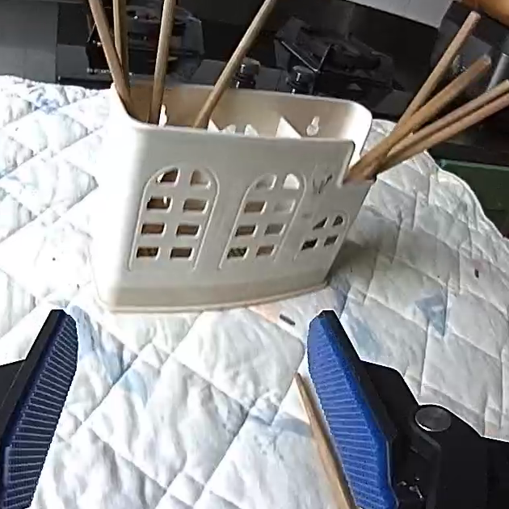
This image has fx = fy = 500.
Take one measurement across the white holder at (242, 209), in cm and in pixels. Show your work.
Physical size ~ 15.7 cm
Edges: (229, 306), (234, 88)
Apparent size = sqrt((234 - 229)**2 + (306 - 88)**2) = 218 px
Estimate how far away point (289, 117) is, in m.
0.362
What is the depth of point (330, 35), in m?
1.087
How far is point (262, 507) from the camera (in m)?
0.237
